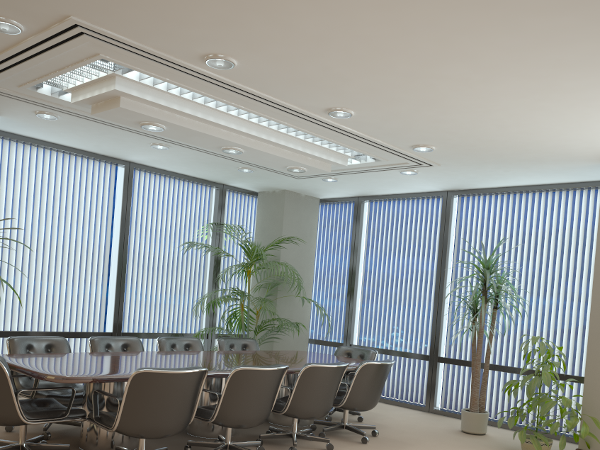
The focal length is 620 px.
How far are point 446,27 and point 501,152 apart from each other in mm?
2933

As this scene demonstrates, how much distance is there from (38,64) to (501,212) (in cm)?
580

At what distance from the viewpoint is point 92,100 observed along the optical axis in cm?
538

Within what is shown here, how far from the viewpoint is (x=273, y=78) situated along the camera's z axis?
4.81 meters

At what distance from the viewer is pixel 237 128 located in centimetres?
595

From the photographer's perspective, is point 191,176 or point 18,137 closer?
point 18,137

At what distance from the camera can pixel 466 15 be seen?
3.60 meters

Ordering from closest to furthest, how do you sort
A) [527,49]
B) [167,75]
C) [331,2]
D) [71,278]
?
[331,2] → [527,49] → [167,75] → [71,278]

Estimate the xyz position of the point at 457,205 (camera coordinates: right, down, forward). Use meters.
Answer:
(2.16, -0.26, 8.71)

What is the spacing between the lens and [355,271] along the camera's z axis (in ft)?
31.3

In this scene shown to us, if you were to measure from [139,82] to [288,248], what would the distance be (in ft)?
15.9

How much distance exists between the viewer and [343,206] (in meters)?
10.1

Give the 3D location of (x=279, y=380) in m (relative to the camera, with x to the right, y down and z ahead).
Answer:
(-0.17, 1.31, 5.17)

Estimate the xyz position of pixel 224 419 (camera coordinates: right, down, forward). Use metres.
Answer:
(-0.61, 1.57, 4.91)

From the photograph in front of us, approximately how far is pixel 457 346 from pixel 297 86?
4.85 meters

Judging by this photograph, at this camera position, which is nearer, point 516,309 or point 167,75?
point 167,75

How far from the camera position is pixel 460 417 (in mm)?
8016

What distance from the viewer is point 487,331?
808 cm

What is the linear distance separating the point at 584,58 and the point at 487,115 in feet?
4.17

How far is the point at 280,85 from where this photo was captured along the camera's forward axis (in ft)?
16.2

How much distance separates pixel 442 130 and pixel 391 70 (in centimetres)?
150

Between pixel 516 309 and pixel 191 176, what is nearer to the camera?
pixel 516 309

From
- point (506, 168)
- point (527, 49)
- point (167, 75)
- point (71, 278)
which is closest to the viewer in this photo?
point (527, 49)
